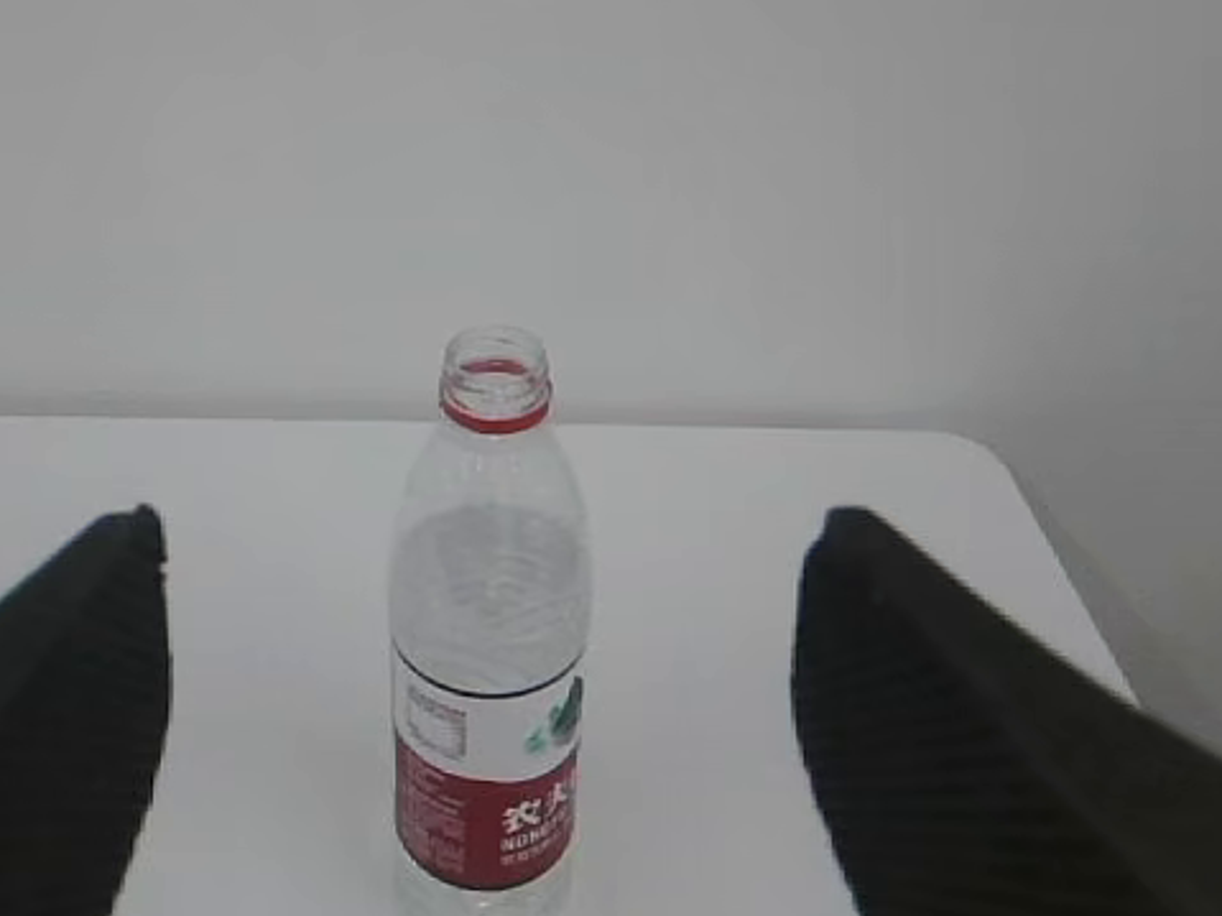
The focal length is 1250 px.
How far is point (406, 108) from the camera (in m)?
0.612
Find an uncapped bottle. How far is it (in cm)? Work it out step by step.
Position in the image: (491, 659)
Endpoints: (389, 612), (590, 612)
Size in the image = 590 - 389 = 201 px
True size ≈ 6.0 cm
Distance = focal length × true size / size in the image = 1250 × 6.0 / 201 = 37.3 cm
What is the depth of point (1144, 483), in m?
0.726
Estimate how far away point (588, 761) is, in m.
0.495
